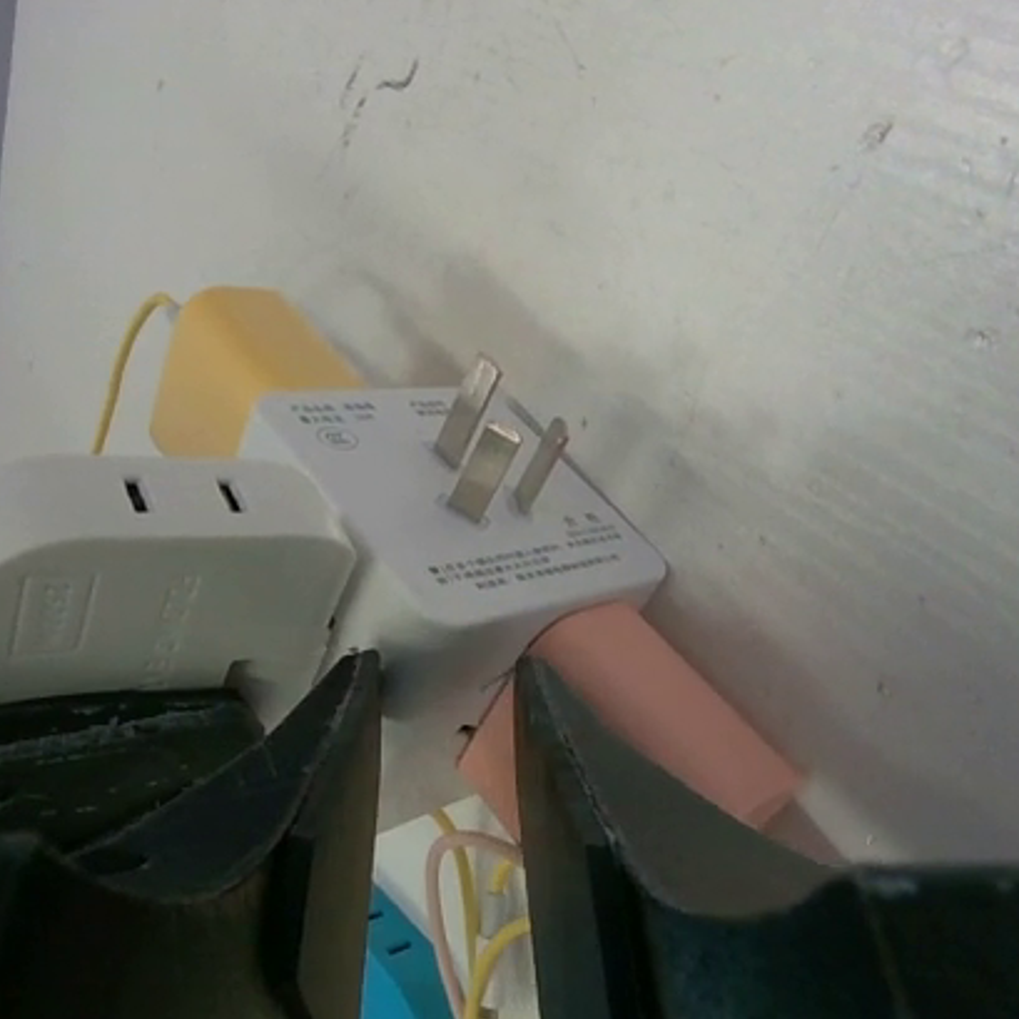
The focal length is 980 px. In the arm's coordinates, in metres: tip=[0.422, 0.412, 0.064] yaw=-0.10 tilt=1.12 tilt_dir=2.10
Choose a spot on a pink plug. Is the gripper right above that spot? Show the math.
Pink plug: at (639, 696)
Going straight down, the gripper lands at: (449, 679)
Offset right in the picture: about 0.015 m
Offset up in the picture: about -0.003 m
Picture right, in the arm's axes = (cos(yaw), sin(yaw)) = (cos(-0.10), sin(-0.10)) = (0.995, -0.100)
Picture up, in the arm's axes = (-sin(yaw), cos(yaw)) = (0.100, 0.995)
Move = offset right * picture right + offset up * picture up = 0.015 * (0.995, -0.100) + (-0.003) * (0.100, 0.995) = (0.015, -0.004) m
Goal = tip + move = (0.422, 0.412) + (0.015, -0.004) = (0.437, 0.408) m
Length of the move = sqrt(0.015^2 + (-0.004)^2) = 0.016 m
Lined up (within 0.02 m)? 0.016 < 0.02, so yes
